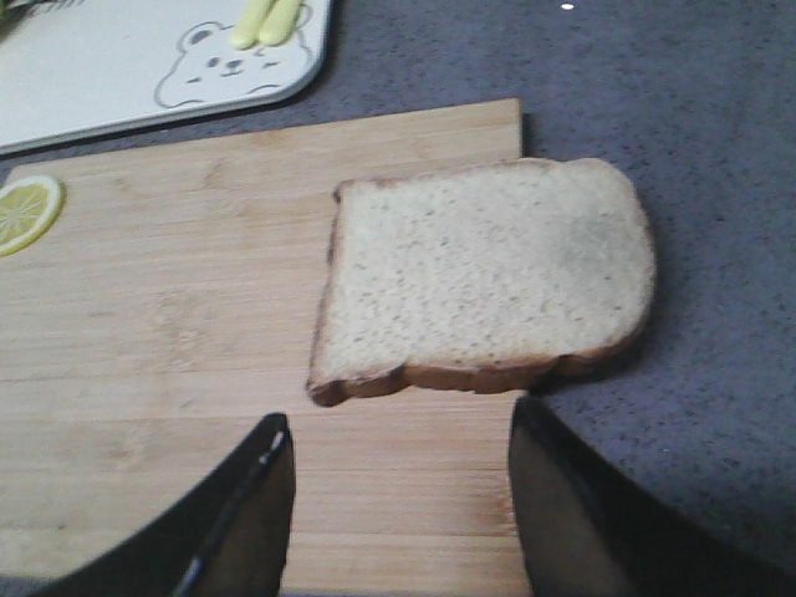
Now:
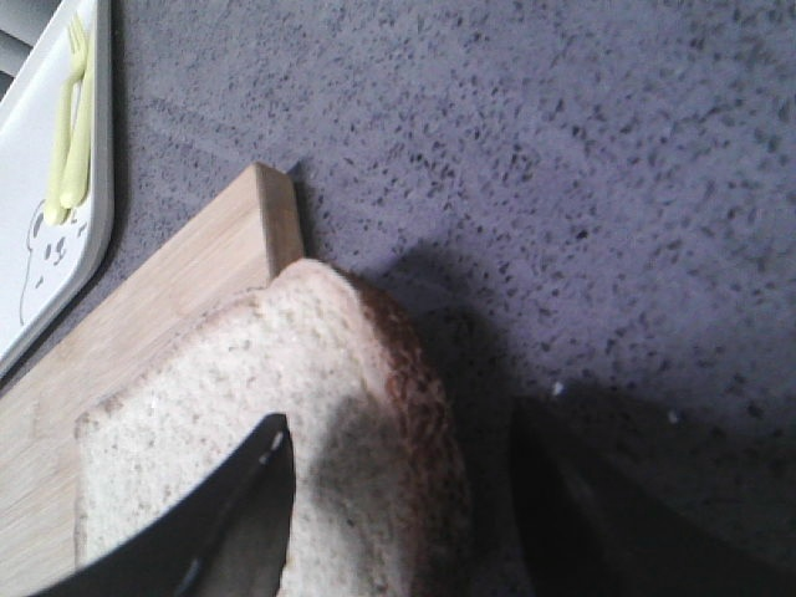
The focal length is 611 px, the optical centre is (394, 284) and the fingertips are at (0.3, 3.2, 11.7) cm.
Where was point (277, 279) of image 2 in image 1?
[572, 161]
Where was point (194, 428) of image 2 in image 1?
[479, 214]
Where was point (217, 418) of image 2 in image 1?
[503, 214]
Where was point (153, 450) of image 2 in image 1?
[433, 217]
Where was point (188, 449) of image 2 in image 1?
[471, 223]
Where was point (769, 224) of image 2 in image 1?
out of view
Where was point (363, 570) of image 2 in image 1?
[610, 299]
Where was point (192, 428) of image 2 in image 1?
[477, 214]
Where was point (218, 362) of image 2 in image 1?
[508, 187]
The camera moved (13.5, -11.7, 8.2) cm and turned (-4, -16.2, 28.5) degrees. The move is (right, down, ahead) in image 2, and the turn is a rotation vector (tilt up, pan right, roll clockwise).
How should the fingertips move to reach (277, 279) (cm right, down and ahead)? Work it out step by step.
In image 1: (572, 161)
Lens distortion: small
With the camera's turn undone = (572, 161) rotated by (4, 16.2, -28.5) degrees = (672, -26)
Parallax in x = 672 - 277 = 395 px
Pixels from centre = 672 - 394 = 278 px
Depth = (focal length * move right - pixels from centre * move ahead) / parallax = (611 * 13.5 - 278 * 8.2) / 395 = (8248.5 - 2279.6) / 395 = 5968.9 / 395 = 15.1 cm
Right of the camera = (x - centre x) * depth / focal length = (277 - 394) * 15.1 / 611 = -2.9 cm
Down from the camera = (y - centre y) * depth / focal length = (279 - 284) * 15.1 / 611 = -0.1 cm
From the fingertips = (right, down, depth) - fingertips = (-2.9, -0.1, 15.1) - (0.3, 3.2, 11.7) = (-3.2, -3.3, 3.4) cm
Between the fingers? no
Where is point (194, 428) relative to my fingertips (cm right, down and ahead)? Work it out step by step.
In image 1: (479, 214)
Lens distortion: small
With the camera's turn undone = (479, 214) rotated by (4, 16.2, -28.5) degrees = (602, 85)
Parallax in x = 602 - 194 = 408 px
Pixels from centre = 602 - 394 = 208 px
Depth = (focal length * move right - pixels from centre * move ahead) / parallax = (611 * 13.5 - 208 * 8.2) / 408 = (8248.5 - 1705.6) / 408 = 6542.9 / 408 = 16.0 cm
Right of the camera = (x - centre x) * depth / focal length = (194 - 394) * 16.0 / 611 = -5.2 cm
Down from the camera = (y - centre y) * depth / focal length = (428 - 284) * 16.0 / 611 = 3.8 cm
From the fingertips = (right, down, depth) - fingertips = (-5.2, 3.8, 16.0) - (0.3, 3.2, 11.7) = (-5.5, 0.6, 4.3) cm
Between the fingers? no
